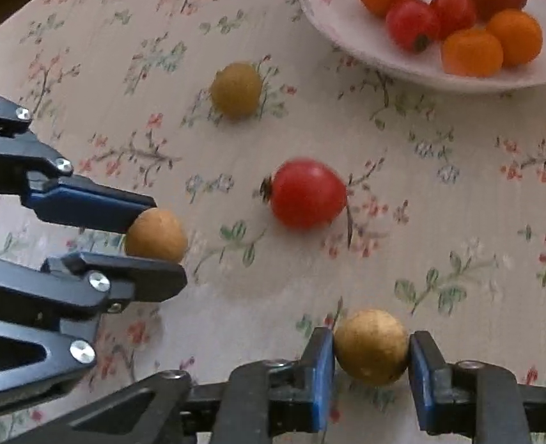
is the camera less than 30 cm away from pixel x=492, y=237 yes
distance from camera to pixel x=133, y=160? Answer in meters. 0.240
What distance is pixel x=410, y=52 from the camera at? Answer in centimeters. 24.7
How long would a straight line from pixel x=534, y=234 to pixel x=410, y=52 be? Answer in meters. 0.125
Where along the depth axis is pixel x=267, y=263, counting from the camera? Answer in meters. 0.198
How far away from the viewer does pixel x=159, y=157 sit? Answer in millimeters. 239
